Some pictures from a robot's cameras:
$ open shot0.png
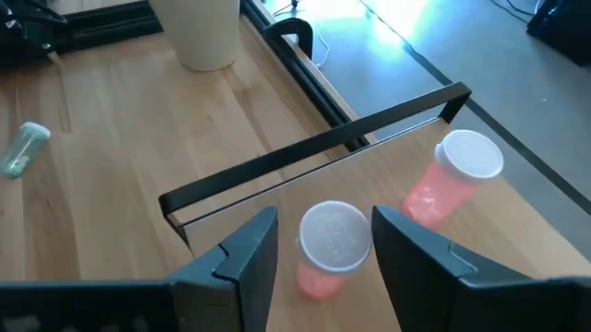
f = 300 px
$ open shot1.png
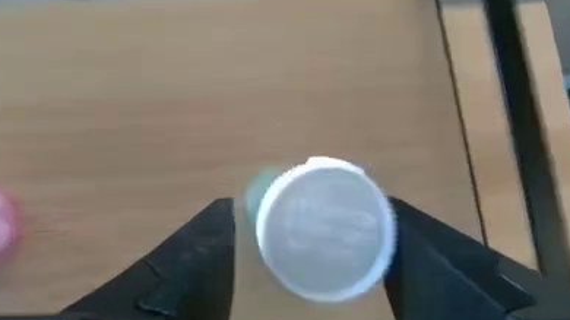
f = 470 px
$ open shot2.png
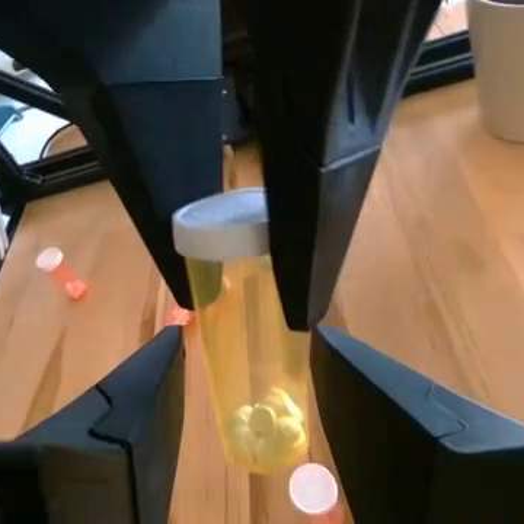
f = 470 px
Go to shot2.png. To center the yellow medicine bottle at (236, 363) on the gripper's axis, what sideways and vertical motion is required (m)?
left 0.005 m, down 0.001 m
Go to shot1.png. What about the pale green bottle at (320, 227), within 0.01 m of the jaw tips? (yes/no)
no
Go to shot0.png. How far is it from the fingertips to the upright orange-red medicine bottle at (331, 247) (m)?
roughly 0.011 m
